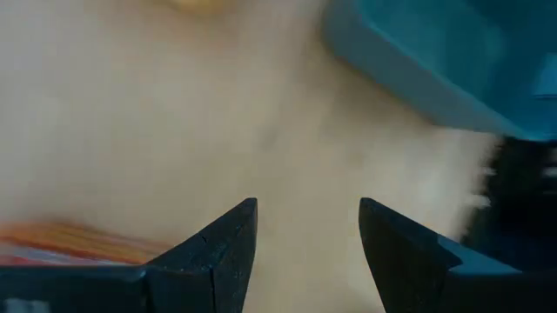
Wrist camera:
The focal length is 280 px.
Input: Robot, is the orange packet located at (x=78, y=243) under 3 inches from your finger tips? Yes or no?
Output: no
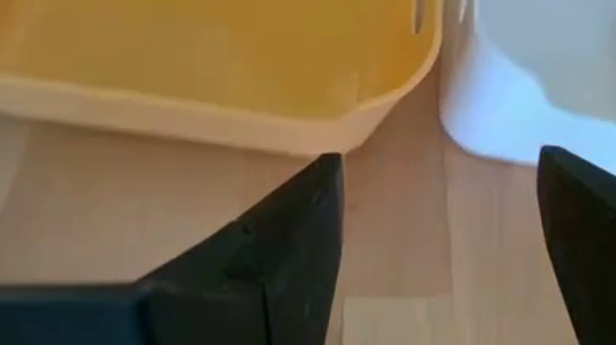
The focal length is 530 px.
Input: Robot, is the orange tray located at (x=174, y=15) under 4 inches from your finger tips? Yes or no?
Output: no
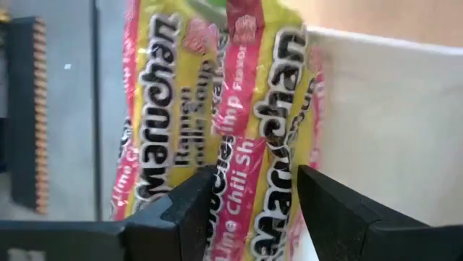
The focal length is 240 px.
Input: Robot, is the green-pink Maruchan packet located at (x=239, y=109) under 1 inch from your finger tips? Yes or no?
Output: no
